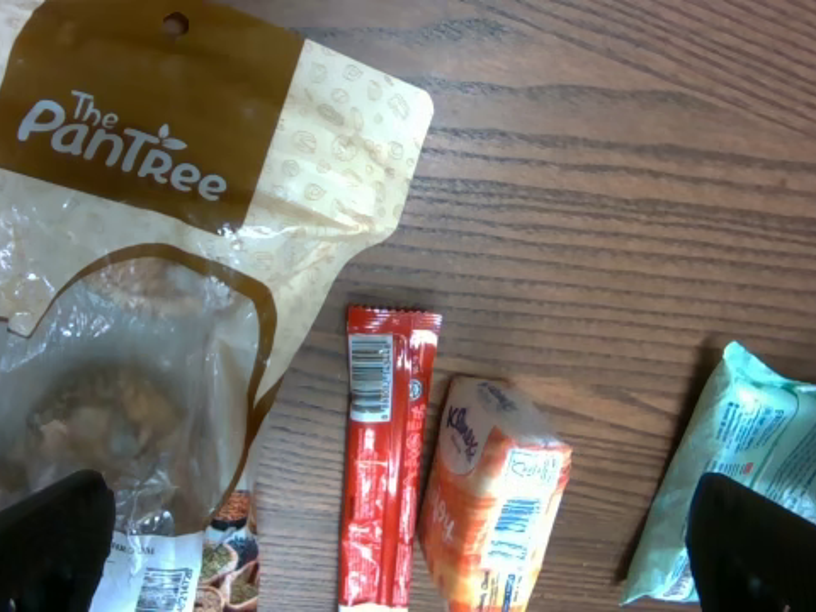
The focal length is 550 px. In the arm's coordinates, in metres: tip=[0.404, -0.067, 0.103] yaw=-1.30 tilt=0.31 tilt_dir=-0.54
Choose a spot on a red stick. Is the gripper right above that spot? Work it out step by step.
Red stick: pixel (391, 408)
Spot straight below the gripper: (321, 328)
Offset right in the image ≈ 0.023 m
Offset up in the image ≈ -0.028 m
Image right, in the arm's axes = (cos(yaw), sin(yaw)) = (cos(-1.30), sin(-1.30)) = (0.267, -0.964)
Image up, in the arm's axes = (-sin(yaw), cos(yaw)) = (0.964, 0.267)
Move = offset right × image right + offset up × image up = 0.023 × (0.267, -0.964) + (-0.028) × (0.964, 0.267) = (-0.021, -0.030) m
Target = tip + move = (0.404, -0.067) + (-0.021, -0.030) = (0.383, -0.097) m
Length of the move = √((-0.021)² + (-0.030)²) = 0.037 m
Lined up (within 0.02 m)? 0.037 ≥ 0.02, so no
